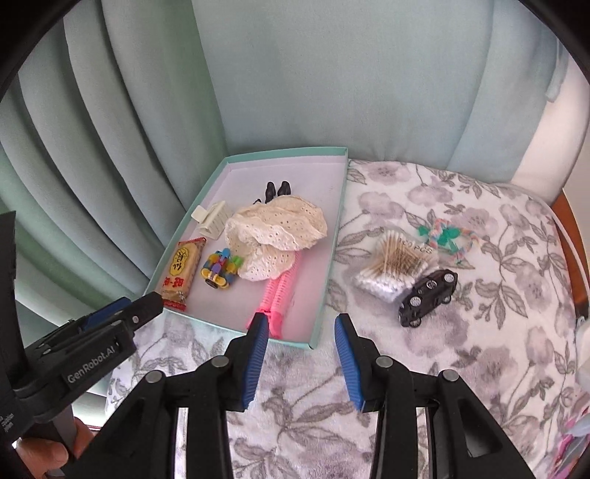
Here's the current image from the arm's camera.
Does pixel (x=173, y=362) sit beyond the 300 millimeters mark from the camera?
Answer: No
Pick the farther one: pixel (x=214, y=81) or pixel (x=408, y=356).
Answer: Ranking pixel (x=214, y=81) and pixel (x=408, y=356) by depth, the farther comes out as pixel (x=214, y=81).
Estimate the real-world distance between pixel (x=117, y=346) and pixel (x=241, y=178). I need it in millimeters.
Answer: The direct distance between pixel (x=117, y=346) and pixel (x=241, y=178) works out to 351 millimeters.
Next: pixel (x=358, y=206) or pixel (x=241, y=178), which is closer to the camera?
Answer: Of pixel (x=358, y=206) and pixel (x=241, y=178), the lower depth value goes to pixel (x=358, y=206).
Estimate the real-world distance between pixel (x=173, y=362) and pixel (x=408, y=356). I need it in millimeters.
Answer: From pixel (x=173, y=362) to pixel (x=408, y=356) it is 261 millimeters.
